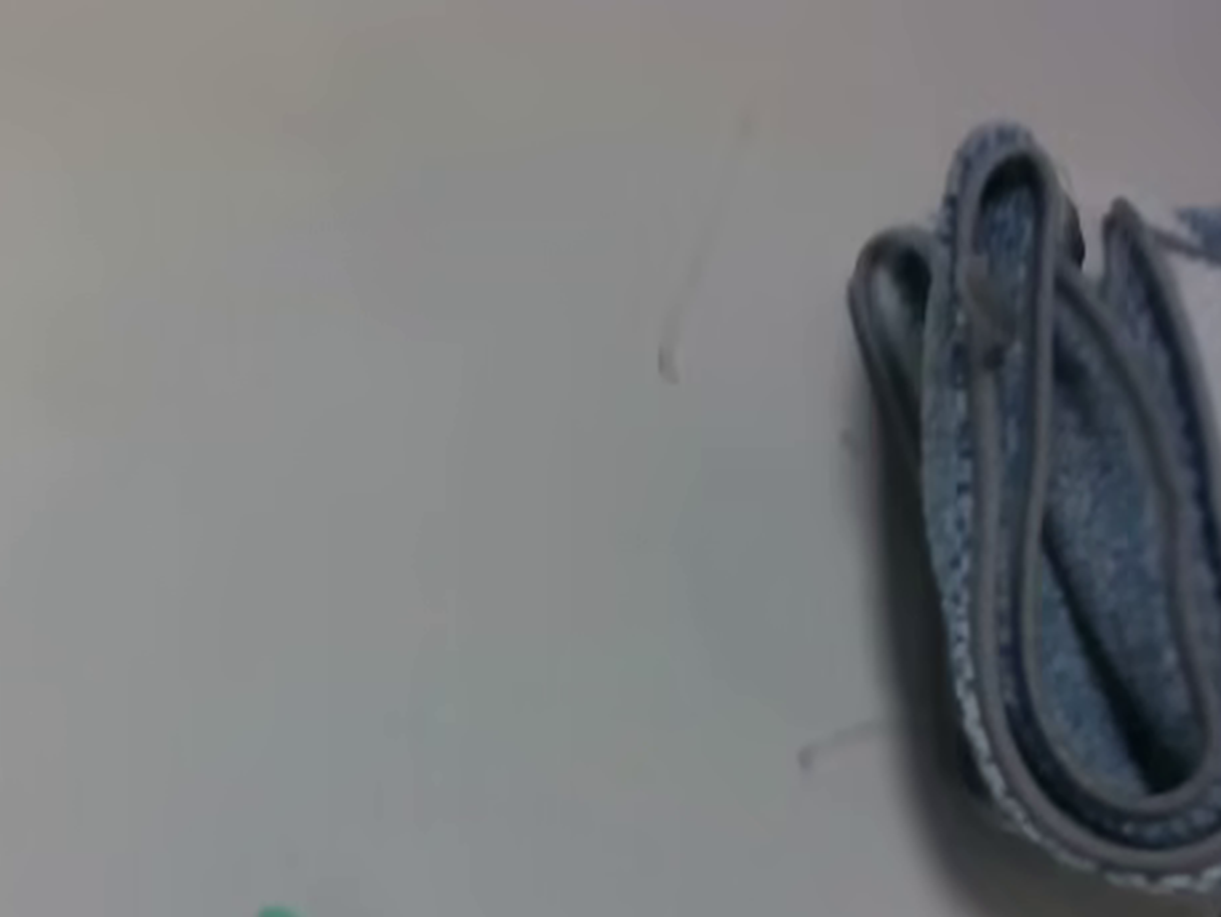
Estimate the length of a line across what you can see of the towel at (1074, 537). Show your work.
True span: about 14.6 cm
Endpoints: (1074, 209), (1074, 865)
Apparent span = 865 - 209 = 656 px
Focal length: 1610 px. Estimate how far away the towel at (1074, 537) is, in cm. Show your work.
Distance = focal length * true span / apparent span = 1610 * 14.6 / 656 = 35.8 cm
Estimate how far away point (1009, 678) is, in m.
0.342
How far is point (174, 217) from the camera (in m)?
0.356
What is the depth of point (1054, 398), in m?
0.354
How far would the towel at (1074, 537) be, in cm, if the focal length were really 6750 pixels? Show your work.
Distance = focal length * true span / apparent span = 6750 * 14.6 / 656 = 150.2 cm
